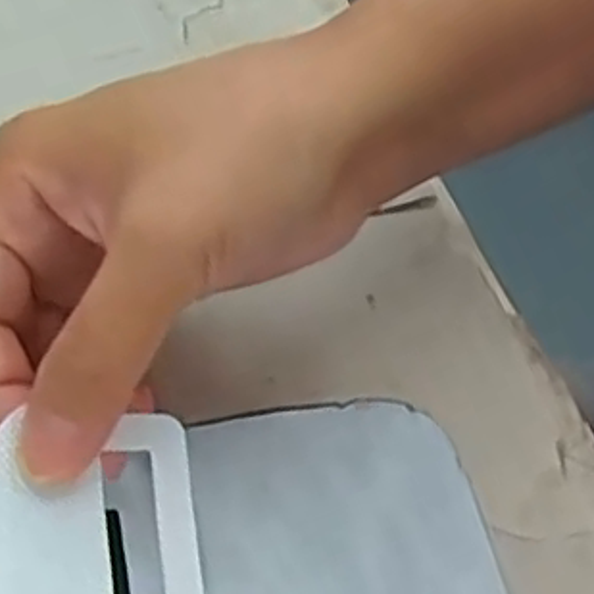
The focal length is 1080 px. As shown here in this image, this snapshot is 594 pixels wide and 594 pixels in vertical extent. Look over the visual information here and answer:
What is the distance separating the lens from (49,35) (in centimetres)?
36.9

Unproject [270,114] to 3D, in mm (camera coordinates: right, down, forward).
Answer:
(-6, -39, 235)

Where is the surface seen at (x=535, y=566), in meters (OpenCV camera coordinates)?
(0.058, 0.066, 0.262)

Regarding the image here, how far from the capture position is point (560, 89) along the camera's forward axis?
0.301m

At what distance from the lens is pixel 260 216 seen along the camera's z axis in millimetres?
229

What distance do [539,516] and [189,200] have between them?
122mm

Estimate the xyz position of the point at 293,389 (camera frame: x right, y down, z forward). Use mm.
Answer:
(-1, 25, 294)

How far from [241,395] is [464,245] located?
0.084 meters

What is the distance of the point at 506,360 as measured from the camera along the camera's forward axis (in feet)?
0.990

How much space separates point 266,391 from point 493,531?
0.232 ft

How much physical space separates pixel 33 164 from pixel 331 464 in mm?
106

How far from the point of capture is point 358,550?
10.34 inches

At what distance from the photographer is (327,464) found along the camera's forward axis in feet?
0.909

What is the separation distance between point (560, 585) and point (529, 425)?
45 millimetres

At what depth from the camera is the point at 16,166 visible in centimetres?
23.7

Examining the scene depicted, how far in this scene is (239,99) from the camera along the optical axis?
9.28 inches

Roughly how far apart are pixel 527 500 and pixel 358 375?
0.057m

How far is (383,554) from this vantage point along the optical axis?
0.262 metres
